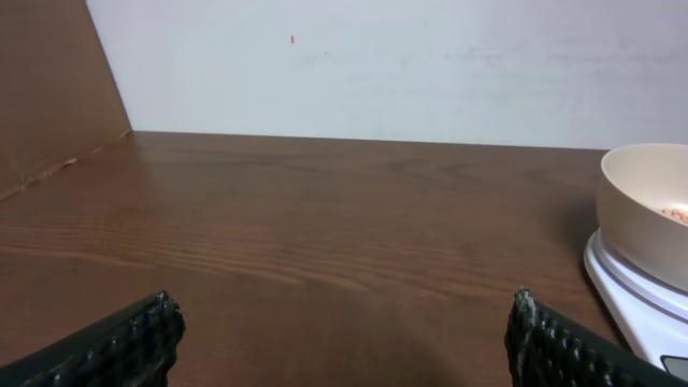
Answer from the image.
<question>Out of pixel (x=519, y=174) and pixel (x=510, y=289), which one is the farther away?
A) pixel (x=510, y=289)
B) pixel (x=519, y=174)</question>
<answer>B) pixel (x=519, y=174)</answer>
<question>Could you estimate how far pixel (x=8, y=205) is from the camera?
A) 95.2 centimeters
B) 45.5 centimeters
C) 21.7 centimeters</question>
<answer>B) 45.5 centimeters</answer>
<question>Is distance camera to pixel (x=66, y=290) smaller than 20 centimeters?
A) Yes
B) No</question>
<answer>B) No</answer>
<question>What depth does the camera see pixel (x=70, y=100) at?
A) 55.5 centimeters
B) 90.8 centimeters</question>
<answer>A) 55.5 centimeters</answer>
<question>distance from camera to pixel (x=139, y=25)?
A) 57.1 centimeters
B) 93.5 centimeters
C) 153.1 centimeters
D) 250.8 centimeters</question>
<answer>A) 57.1 centimeters</answer>
